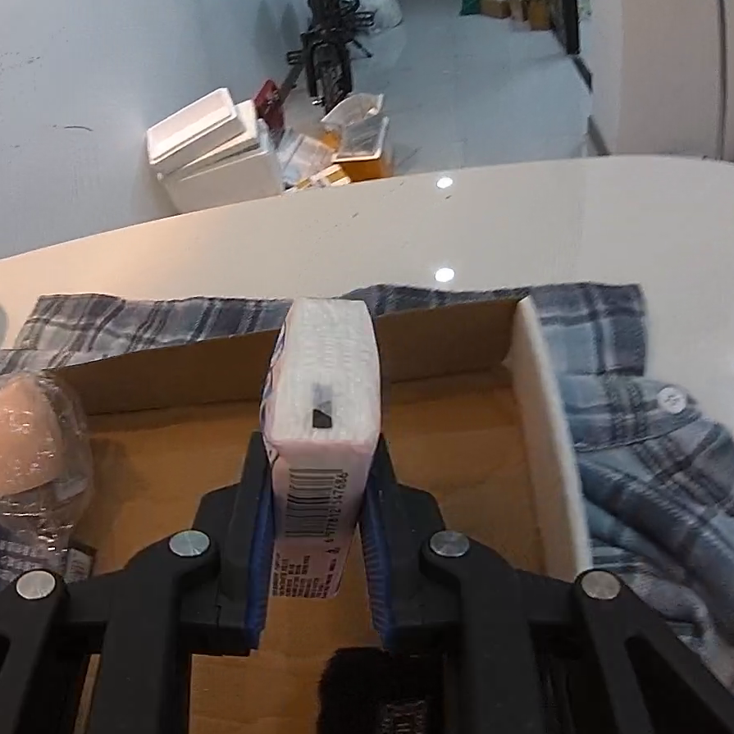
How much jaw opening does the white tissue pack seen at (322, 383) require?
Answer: ~2.0 centimetres.
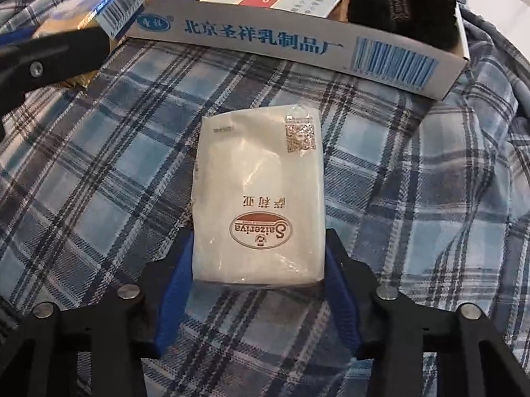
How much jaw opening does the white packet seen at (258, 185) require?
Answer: ~5.3 centimetres.
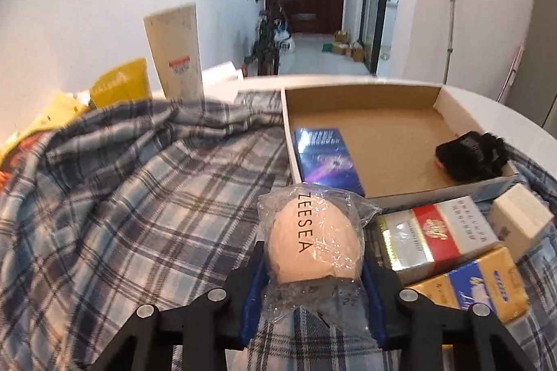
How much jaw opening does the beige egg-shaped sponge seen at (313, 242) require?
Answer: ~3.8 centimetres.
